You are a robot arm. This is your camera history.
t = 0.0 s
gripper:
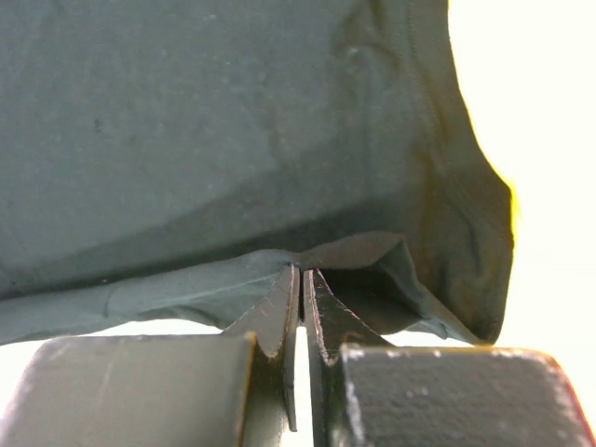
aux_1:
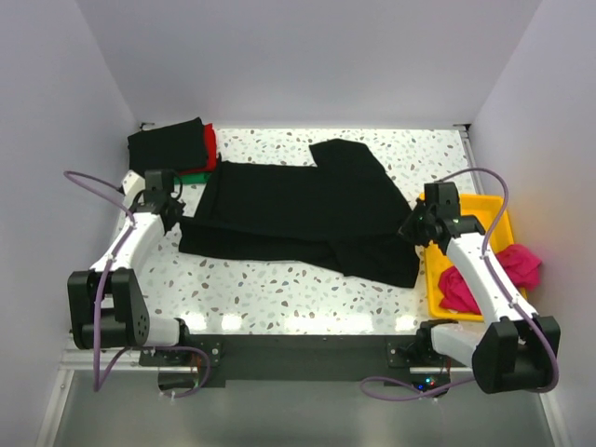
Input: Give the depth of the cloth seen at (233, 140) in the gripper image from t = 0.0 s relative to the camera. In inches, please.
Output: 10.4 in
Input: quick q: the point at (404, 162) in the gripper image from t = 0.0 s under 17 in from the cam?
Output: Yes
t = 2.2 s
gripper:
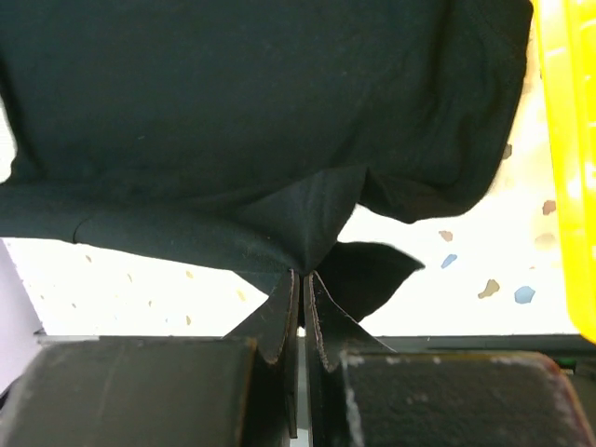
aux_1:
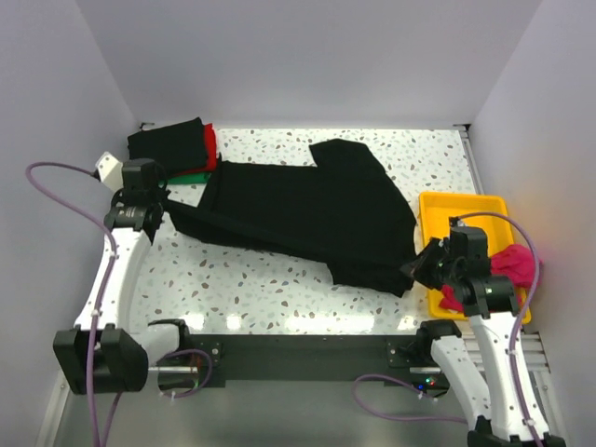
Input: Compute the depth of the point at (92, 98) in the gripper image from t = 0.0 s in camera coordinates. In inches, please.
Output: 11.6 in
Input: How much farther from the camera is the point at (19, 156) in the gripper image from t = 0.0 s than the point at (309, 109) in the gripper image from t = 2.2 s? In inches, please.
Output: 2.8 in
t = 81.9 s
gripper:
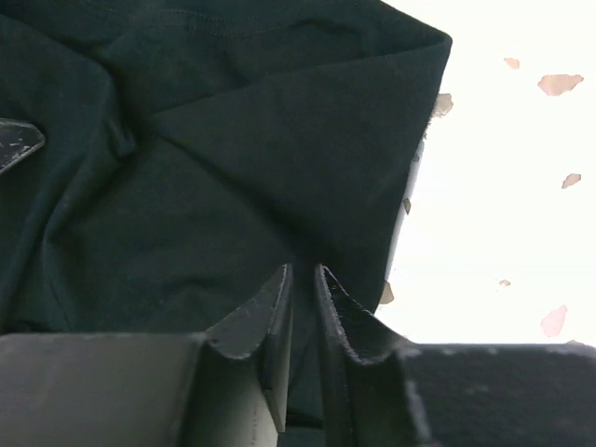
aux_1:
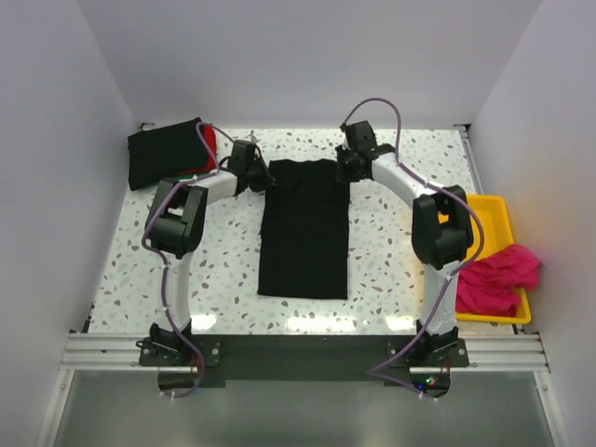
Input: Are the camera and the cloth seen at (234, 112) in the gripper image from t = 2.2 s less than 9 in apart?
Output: No
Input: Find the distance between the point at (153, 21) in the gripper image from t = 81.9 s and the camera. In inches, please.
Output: 7.7 in
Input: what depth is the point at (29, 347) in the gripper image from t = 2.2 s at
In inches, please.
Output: 28.9 in
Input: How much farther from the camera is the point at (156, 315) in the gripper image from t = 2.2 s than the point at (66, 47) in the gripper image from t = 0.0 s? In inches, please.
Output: 8.4 in
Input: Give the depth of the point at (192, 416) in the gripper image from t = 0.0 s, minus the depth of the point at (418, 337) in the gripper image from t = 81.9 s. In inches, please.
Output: -7.5 in
